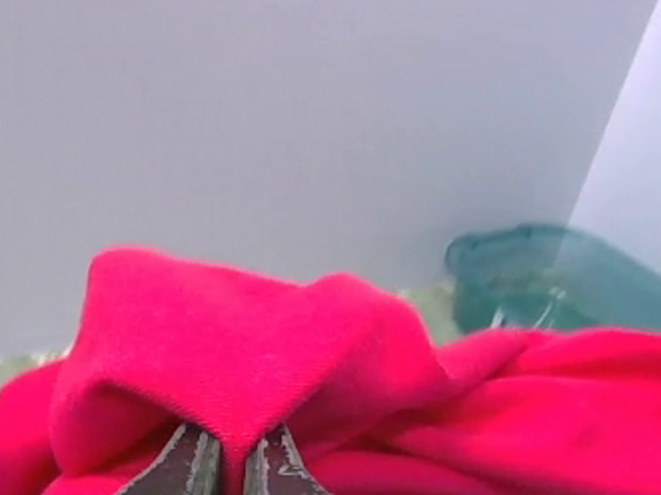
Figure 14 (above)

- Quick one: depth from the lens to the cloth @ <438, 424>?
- 16.9 cm
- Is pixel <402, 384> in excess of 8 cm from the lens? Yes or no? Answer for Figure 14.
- yes
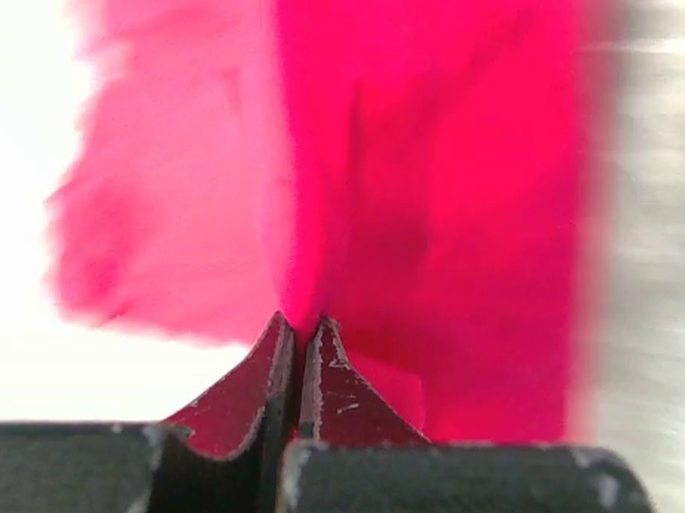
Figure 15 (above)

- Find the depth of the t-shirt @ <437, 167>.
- 25.1 cm
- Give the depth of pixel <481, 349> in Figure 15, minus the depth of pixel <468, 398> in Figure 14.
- 6.6 cm
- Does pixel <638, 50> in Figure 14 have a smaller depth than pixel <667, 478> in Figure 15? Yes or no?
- no
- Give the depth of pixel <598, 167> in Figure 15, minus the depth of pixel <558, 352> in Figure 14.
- 3.4 cm
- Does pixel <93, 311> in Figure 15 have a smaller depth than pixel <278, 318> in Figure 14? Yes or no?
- no
